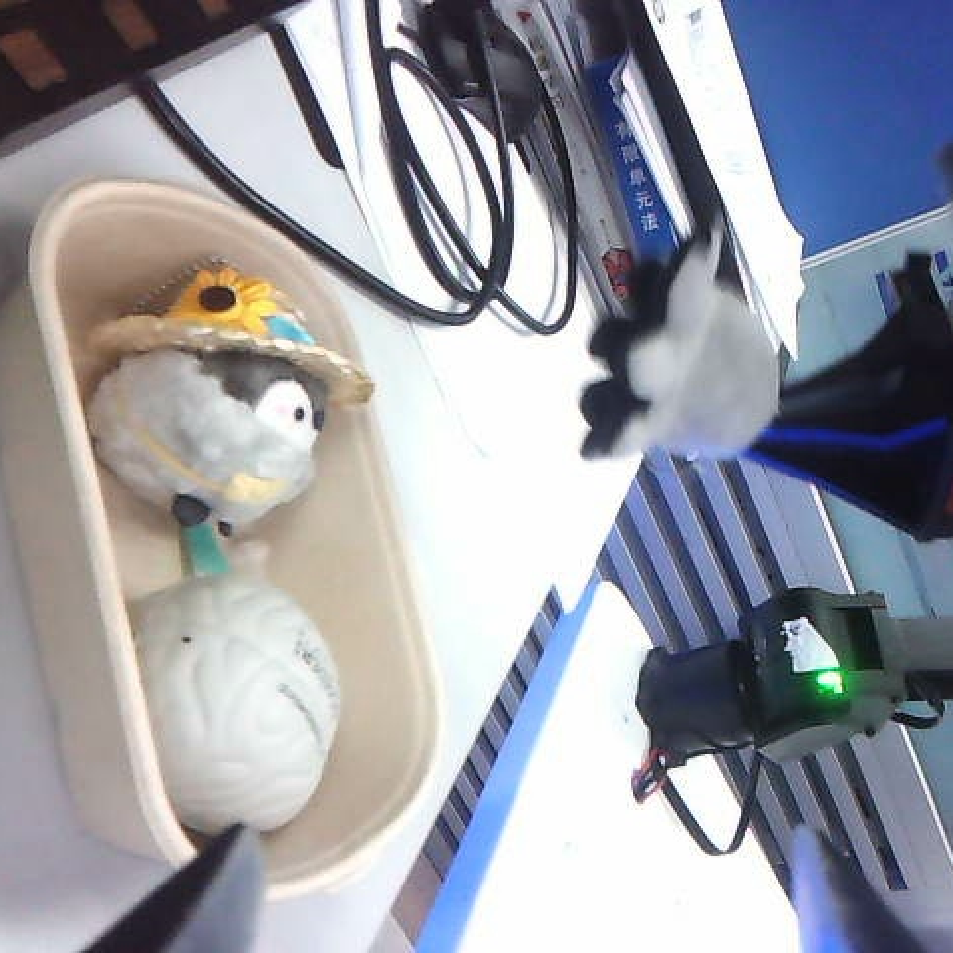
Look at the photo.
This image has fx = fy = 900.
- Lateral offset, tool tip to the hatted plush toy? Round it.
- 9 cm to the left
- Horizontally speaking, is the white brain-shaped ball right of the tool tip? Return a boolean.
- false
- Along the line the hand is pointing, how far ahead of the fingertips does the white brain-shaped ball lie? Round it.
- roughly 10 cm
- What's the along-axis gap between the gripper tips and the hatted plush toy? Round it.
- roughly 15 cm
